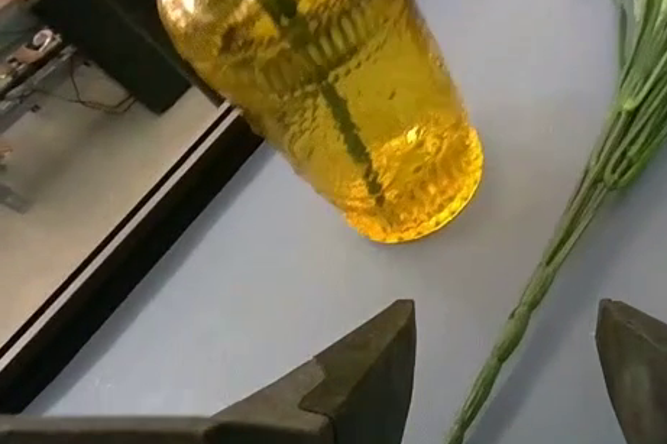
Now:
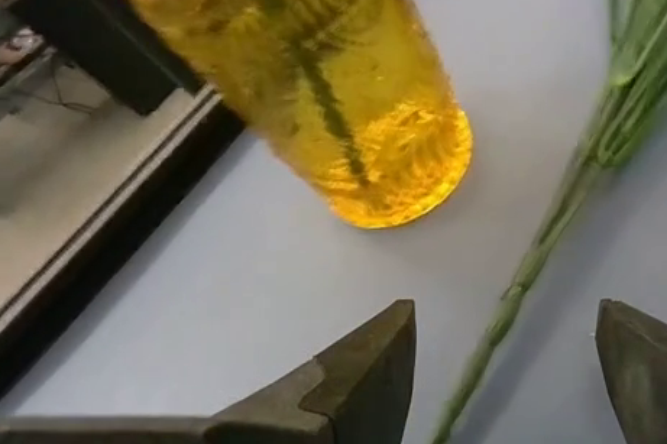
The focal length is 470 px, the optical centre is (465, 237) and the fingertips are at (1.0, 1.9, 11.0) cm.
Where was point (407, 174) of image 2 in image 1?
[421, 193]
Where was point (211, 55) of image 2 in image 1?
[238, 87]
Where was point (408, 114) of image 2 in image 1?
[423, 138]
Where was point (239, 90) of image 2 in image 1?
[263, 117]
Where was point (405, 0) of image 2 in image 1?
[422, 32]
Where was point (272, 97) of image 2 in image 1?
[294, 126]
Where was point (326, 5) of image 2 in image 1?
[347, 41]
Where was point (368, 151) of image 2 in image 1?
[385, 173]
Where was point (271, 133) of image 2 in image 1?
[292, 154]
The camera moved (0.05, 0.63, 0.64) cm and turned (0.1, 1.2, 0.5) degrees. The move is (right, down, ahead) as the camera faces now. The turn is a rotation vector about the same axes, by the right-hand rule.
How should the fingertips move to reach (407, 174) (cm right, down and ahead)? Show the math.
Same point in image 1: (421, 193)
Lens distortion: small
Corrected for the turn = (421, 193) rotated by (-0.1, -1.2, -0.5) degrees = (411, 194)
Parallax in y = 194 - 174 = 20 px
Pixels from centre = 194 - 237 = -43 px
Depth = (focal length * move down - pixels from centre * move ahead) / parallax = (470 * 0.63 - (-43) * 0.64) / 20 = (296.1 - (-27.52)) / 20 = 323.62 / 20 = 16.2 cm
Right of the camera = (x - centre x) * depth / focal length = (407 - 465) * 16.2 / 470 = -2.0 cm
Down from the camera = (y - centre y) * depth / focal length = (174 - 237) * 16.2 / 470 = -2.2 cm
Offset = (right, down, depth) - fingertips = (-2.0, -2.2, 16.2) - (1.0, 1.9, 11.0) = (-3.0, -4.1, 5.2) cm
Would closing now pinch that exact spot? no
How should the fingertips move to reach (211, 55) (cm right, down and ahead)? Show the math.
Same point in image 1: (238, 87)
Lens distortion: small
Corrected for the turn = (238, 87) rotated by (-0.1, -1.2, -0.5) degrees = (225, 88)
Parallax in y = 88 - 55 = 33 px
Pixels from centre = 88 - 237 = -149 px
Depth = (focal length * move down - pixels from centre * move ahead) / parallax = (470 * 0.63 - (-149) * 0.64) / 33 = (296.1 - (-95.36)) / 33 = 391.46 / 33 = 11.9 cm
Right of the camera = (x - centre x) * depth / focal length = (211 - 465) * 11.9 / 470 = -6.4 cm
Down from the camera = (y - centre y) * depth / focal length = (55 - 237) * 11.9 / 470 = -4.6 cm
Offset = (right, down, depth) - fingertips = (-6.4, -4.6, 11.9) - (1.0, 1.9, 11.0) = (-7.4, -6.5, 0.9) cm
Would closing now pinch that exact spot? no
